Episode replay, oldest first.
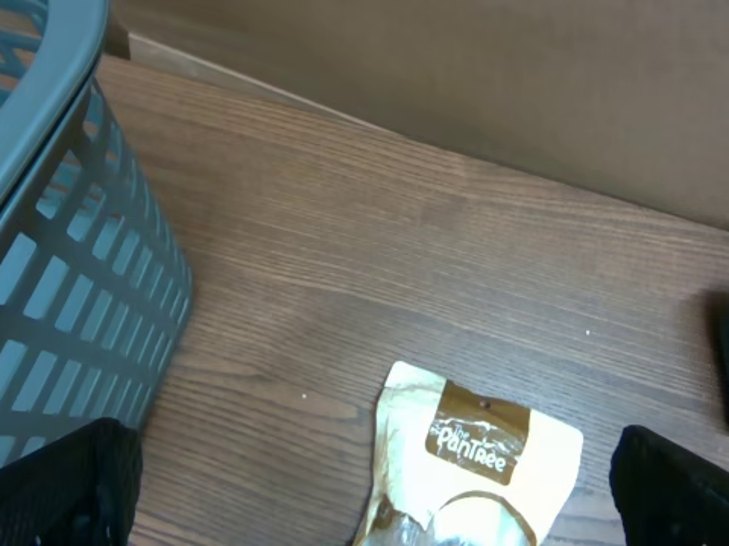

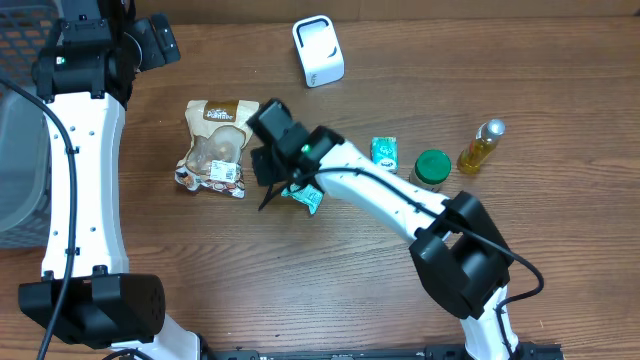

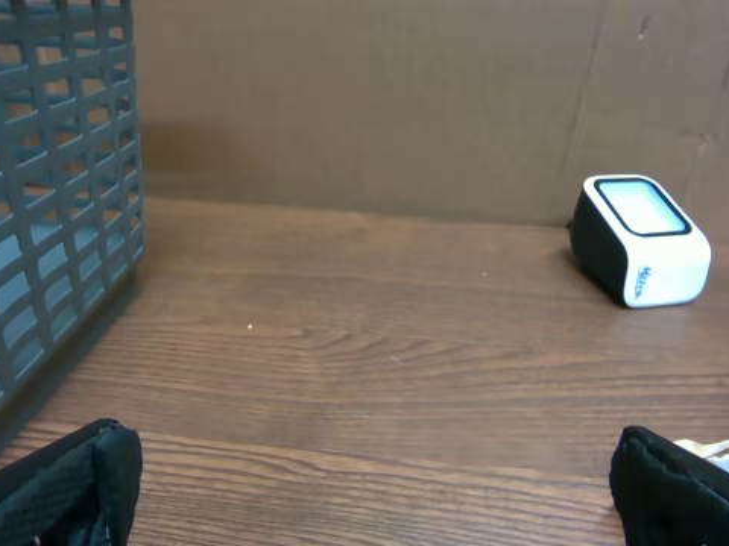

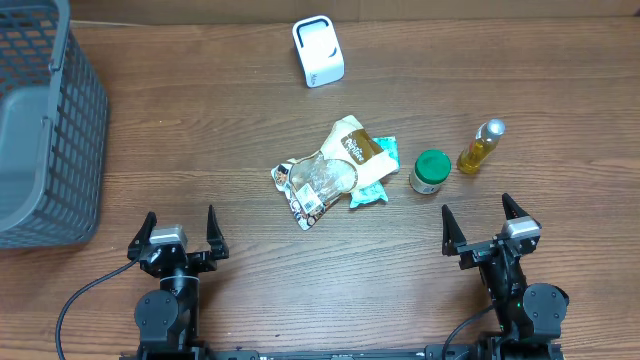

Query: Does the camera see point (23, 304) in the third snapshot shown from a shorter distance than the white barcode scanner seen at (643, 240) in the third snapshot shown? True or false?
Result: true
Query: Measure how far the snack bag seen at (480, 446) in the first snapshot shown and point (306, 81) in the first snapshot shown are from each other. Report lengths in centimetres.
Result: Around 37.1 cm, point to point.
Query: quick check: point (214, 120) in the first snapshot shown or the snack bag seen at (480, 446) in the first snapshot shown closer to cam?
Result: The snack bag seen at (480, 446) in the first snapshot shown is nearer the lens.
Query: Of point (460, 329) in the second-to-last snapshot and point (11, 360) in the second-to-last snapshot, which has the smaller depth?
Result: Point (11, 360) in the second-to-last snapshot, I think.
